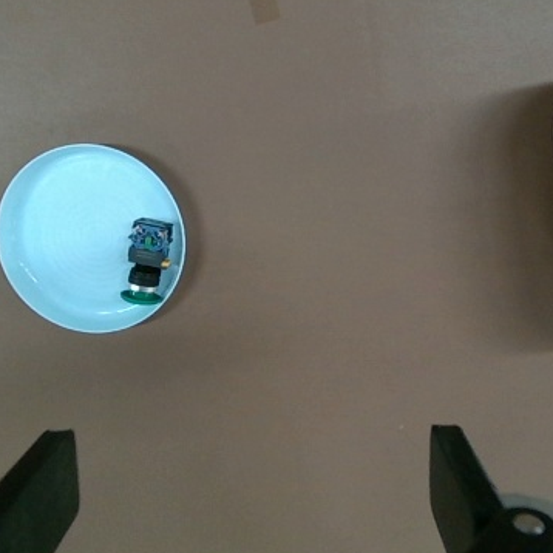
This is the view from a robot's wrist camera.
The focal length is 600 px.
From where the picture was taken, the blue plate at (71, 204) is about 58.3 cm away.
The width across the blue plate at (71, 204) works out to 18.5 cm.
